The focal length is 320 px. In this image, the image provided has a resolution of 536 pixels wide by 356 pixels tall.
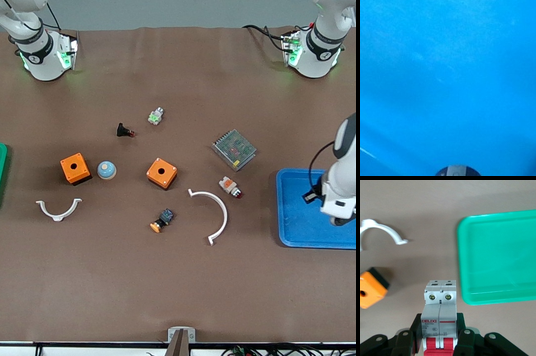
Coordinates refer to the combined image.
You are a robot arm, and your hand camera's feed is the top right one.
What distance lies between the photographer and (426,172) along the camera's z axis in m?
0.30

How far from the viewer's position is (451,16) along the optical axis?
0.868 ft

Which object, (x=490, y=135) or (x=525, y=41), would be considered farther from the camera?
(x=490, y=135)

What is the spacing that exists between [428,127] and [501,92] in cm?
7.4

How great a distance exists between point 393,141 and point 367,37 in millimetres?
97

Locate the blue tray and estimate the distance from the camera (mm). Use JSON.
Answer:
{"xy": [456, 31], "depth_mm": 267}

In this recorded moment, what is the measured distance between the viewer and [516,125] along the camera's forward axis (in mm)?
274

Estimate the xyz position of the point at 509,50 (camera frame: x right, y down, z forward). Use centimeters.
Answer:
(5.1, -3.0, 26.0)

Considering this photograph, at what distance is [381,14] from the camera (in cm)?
27.7

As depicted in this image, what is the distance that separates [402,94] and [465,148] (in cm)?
7.4

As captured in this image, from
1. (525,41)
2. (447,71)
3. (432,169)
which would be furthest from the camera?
(432,169)

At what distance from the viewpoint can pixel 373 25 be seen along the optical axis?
0.923ft

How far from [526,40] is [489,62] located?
0.116 ft

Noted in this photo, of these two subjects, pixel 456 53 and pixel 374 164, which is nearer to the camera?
pixel 456 53

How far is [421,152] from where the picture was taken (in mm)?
301

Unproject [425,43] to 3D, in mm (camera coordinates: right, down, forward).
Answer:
(-18, -38, 275)

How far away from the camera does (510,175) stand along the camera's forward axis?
28.7 cm

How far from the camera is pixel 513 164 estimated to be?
28.4 cm
